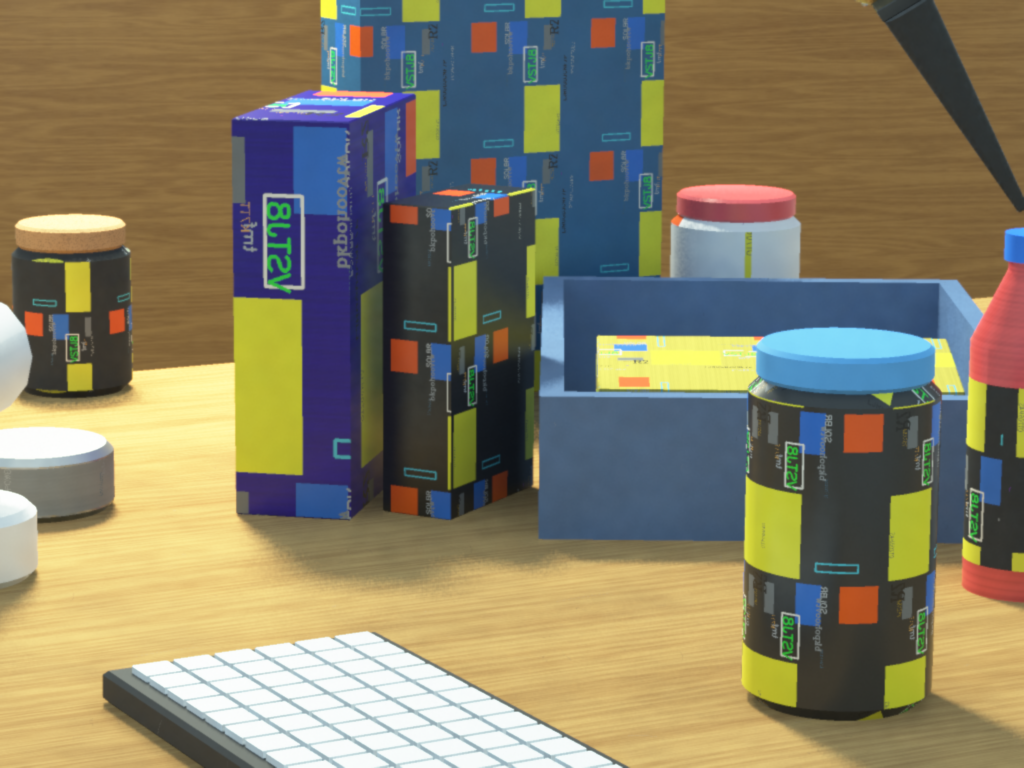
How far back from the lens is the jar near (x=74, y=304)? Give it in metres. A rough figure will do. Tell me briefly.
1.9m or so.
What's the z-distance of the box near (x=313, y=296) from the camera? Give it in metres. A rough figure will do. Tell me briefly.
Somewhere near 1.6m.
Less than 2.2m from the camera: is that where the point at (x=817, y=653) is? (Y/N)
Y
nearer the camera? the point at (x=159, y=701) or the point at (x=944, y=330)
Answer in a sentence.
The nearer one is the point at (x=159, y=701).
Estimate the distance between the camera and the point at (x=272, y=727). Give it in metres. A rough figure will do. Tell me briefly.
Approximately 1.2m.
Quick one: how much further out is the point at (x=937, y=150) than the point at (x=70, y=293)? Give it in metres. A rough figure will do. Tell me briefly.
About 3.1m further away.
depth of the point at (x=833, y=483)
Give it in metres. A rough figure will do. Answer in a sentence.
It's roughly 1.3m from the lens.
